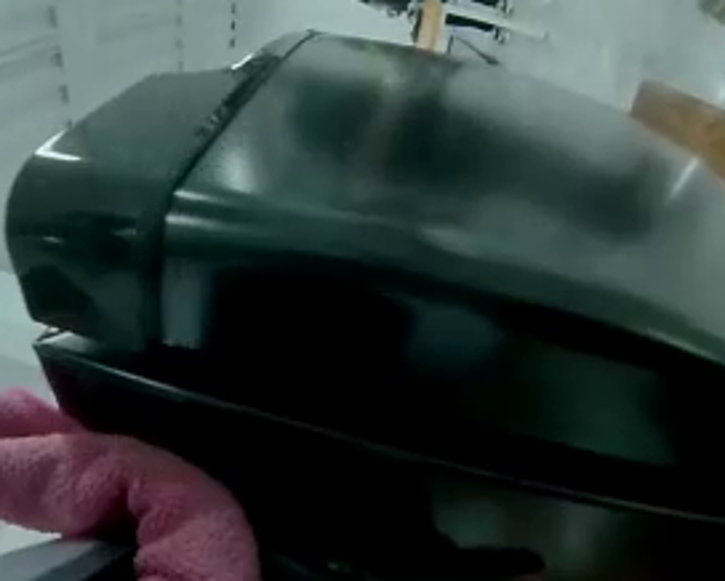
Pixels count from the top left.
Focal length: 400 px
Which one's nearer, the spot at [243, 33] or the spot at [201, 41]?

The spot at [201, 41].

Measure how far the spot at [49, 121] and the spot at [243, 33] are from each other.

3.83 meters.

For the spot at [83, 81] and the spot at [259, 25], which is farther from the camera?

The spot at [259, 25].

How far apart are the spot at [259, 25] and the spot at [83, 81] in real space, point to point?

3.58 meters.

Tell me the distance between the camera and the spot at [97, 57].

1.96 meters.

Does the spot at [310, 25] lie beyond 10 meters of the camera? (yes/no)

No.

